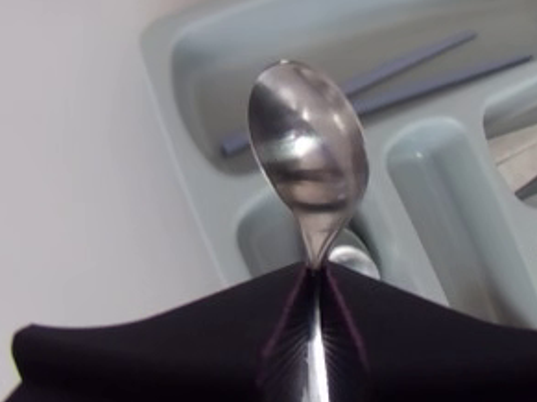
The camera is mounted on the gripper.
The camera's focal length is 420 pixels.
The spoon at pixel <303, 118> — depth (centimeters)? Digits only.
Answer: 9.5
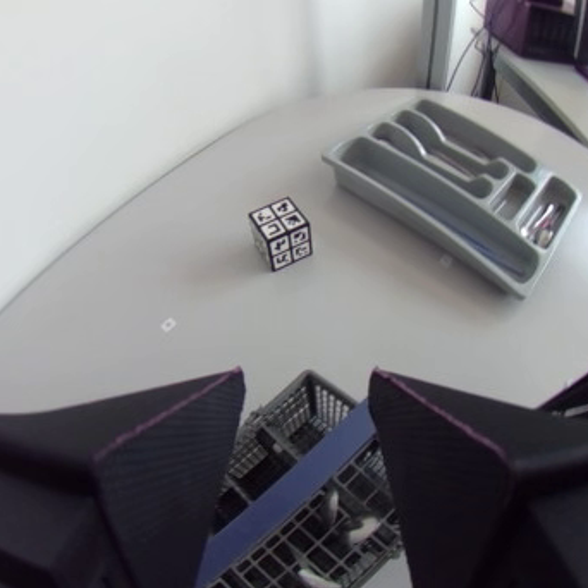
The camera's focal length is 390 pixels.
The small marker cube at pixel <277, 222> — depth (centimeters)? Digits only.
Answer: 48.8
